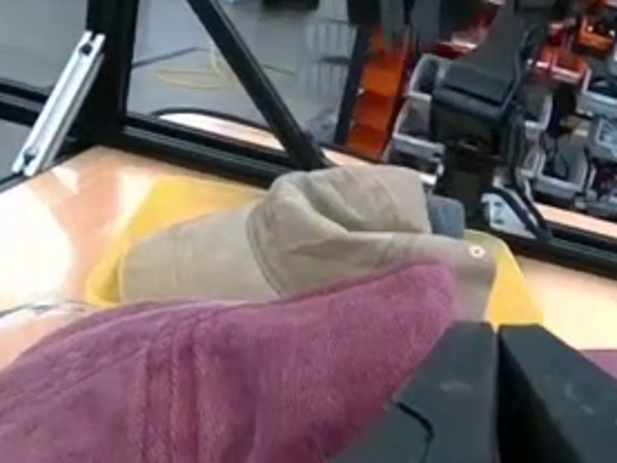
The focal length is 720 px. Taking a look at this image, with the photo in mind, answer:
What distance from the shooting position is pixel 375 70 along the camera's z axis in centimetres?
240.0

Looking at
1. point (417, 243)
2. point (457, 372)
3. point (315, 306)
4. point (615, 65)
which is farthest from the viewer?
point (615, 65)

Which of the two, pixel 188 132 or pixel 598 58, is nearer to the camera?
pixel 188 132

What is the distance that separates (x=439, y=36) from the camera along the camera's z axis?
1.226 feet

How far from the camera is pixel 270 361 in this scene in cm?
13.0

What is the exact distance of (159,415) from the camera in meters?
0.131

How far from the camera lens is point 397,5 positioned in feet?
1.186

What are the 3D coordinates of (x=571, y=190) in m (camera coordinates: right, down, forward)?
(0.783, -0.123, 2.050)

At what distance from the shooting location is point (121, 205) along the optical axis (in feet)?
2.015

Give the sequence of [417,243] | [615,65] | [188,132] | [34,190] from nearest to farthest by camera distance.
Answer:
[417,243]
[34,190]
[188,132]
[615,65]

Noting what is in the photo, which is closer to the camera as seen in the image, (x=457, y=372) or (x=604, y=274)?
(x=457, y=372)

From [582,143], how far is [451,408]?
2.182 m

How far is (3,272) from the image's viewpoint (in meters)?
0.489

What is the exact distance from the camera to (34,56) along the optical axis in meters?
3.143

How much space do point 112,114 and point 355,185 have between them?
15.20 inches

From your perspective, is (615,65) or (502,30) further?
(615,65)

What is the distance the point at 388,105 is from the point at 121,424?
2.346m

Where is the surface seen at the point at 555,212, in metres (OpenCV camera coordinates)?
(0.291, -0.022, 0.812)

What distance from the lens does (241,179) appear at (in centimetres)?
70.4

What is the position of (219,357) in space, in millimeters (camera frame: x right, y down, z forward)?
(-15, 23, 135)

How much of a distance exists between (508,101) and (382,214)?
0.968 feet

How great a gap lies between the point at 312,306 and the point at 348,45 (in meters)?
2.473

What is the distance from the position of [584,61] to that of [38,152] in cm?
175.4
